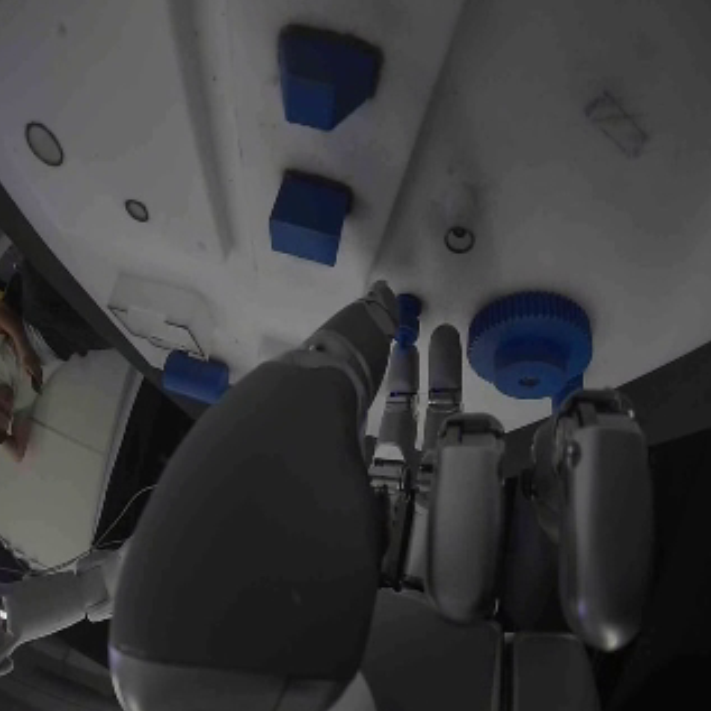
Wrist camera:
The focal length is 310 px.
### How far does the camera sit from the blue gear located at column 532, row 342? Roughly is fine.
123 millimeters

### Which lies at the greater depth: pixel column 283, row 339 or pixel column 290, row 294?
Pixel column 283, row 339

### How far does pixel column 434, row 285 lie from the point of view of this shot? Roughly is fine.
134 millimeters

### Estimate how far from the lens pixel column 115, row 272 is. Roughly is fine.
171 millimeters

### Determine whether pixel column 422, row 301 is located at a distance greater than 100 millimeters from the camera.
Yes

